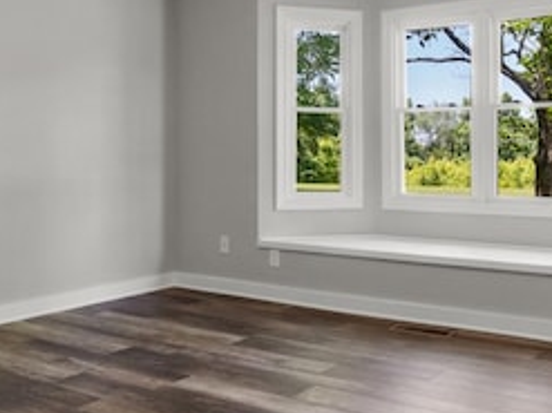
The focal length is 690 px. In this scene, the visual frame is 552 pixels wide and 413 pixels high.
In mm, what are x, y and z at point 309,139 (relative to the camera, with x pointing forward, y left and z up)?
(5298, -275, 519)

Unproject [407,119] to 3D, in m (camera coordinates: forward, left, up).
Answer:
(5.09, -1.00, 0.66)

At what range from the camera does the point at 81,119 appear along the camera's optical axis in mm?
4994

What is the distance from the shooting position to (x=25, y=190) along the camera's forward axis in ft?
15.5

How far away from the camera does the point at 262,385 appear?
3298 mm

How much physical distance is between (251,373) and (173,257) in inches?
92.9

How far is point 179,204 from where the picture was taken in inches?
223

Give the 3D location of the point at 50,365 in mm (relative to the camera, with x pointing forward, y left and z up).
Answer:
(3748, 1090, -776)

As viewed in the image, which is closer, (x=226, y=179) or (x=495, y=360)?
(x=495, y=360)

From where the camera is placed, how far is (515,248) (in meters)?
4.45

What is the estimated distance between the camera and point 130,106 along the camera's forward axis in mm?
5306

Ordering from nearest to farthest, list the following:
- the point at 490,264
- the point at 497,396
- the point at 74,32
1. the point at 497,396
2. the point at 490,264
3. the point at 74,32

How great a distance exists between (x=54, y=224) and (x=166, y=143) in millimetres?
1098

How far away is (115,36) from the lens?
5161 millimetres

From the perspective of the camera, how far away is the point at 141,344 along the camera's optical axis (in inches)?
160

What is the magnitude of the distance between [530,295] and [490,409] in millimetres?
1216

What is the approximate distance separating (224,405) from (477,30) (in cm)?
309

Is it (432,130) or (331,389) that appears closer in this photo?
(331,389)

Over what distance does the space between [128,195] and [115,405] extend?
95.6 inches

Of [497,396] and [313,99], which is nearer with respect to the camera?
[497,396]

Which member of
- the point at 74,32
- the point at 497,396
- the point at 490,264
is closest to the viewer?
the point at 497,396

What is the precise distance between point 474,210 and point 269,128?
161 cm

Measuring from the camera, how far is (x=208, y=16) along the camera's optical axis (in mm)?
5365
